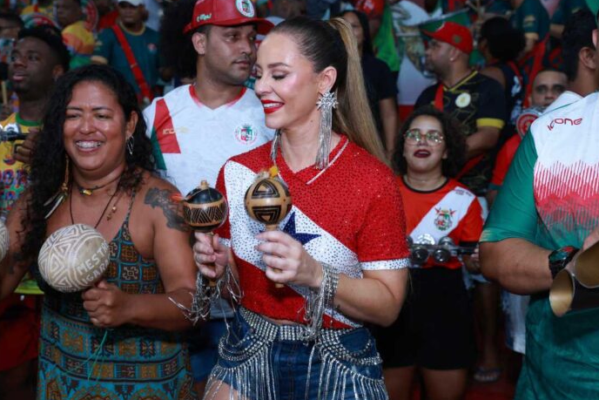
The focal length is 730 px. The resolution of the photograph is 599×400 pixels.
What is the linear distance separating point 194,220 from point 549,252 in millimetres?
1191

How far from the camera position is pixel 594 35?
2638mm

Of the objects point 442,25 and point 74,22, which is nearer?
point 442,25

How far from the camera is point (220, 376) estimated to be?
9.12 feet

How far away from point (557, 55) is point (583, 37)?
2635 millimetres

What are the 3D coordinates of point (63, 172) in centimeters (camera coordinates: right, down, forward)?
(-106, -12, 331)

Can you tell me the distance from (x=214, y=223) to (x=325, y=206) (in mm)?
419

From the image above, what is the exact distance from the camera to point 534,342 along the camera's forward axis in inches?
105

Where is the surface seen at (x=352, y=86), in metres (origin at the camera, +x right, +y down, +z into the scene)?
(0.21, -0.45, 2.91)

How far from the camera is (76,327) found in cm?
308

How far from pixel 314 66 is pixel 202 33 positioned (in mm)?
1872

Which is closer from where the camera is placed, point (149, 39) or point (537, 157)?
point (537, 157)

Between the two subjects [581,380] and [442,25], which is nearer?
[581,380]

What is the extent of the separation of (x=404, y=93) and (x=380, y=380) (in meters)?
5.84

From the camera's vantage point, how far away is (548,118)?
265 centimetres

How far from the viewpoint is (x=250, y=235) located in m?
2.79

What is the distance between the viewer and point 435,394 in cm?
435

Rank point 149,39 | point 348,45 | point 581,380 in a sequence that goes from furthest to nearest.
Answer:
1. point 149,39
2. point 348,45
3. point 581,380

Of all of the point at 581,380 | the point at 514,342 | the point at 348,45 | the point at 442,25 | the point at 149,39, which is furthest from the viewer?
the point at 149,39

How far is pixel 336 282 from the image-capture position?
96.6 inches

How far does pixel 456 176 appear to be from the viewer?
528 centimetres

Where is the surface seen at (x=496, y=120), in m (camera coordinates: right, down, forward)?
(1.55, -0.62, 5.72)

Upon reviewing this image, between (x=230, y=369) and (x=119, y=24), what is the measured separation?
5686 millimetres
